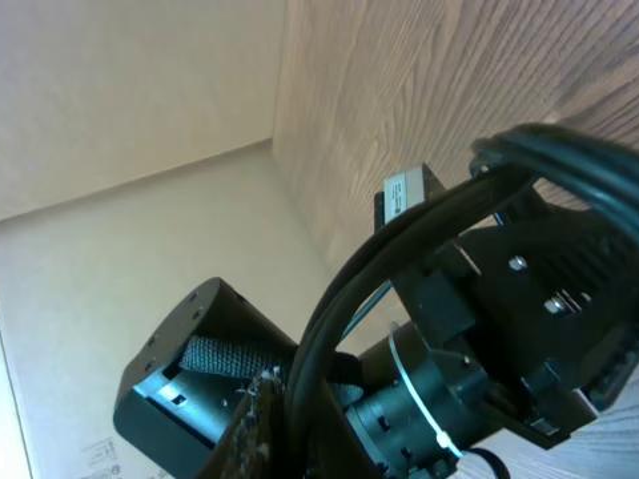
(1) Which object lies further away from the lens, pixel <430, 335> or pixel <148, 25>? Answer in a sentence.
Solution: I think pixel <148, 25>.
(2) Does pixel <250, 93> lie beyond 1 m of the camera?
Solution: No
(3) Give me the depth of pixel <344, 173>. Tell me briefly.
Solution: Maybe 0.662 m.
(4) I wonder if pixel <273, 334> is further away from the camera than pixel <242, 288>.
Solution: No
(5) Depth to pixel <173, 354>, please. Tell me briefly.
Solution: Looks like 0.154 m.
